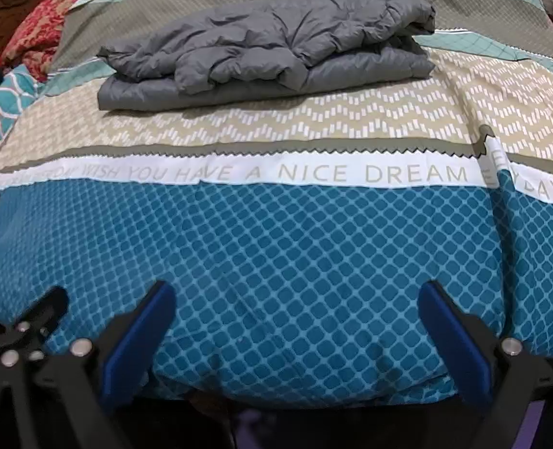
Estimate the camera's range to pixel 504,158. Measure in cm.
The depth is 19.6 cm.
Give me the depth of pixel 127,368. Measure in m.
The camera is 0.074 m from pixel 127,368.
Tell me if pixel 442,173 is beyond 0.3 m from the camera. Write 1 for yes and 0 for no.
0
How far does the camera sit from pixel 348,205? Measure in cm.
That's 24.1 cm.
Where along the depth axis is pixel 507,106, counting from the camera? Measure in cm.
The depth is 26.8 cm.
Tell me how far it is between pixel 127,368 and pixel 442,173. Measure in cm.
Around 26.7 cm, point to point.
